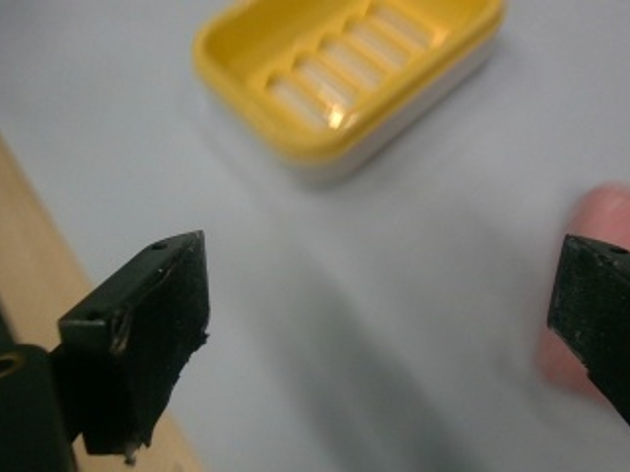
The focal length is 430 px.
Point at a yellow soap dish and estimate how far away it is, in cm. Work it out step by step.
Location: (329, 71)
Endpoints: (207, 83), (455, 83)
Apparent span = 455 - 207 = 248 px
True span: about 11.0 cm
Distance = focal length * true span / apparent span = 430 * 11.0 / 248 = 19.1 cm
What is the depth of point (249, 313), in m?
0.179
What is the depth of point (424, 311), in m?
0.175
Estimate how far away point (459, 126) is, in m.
0.207
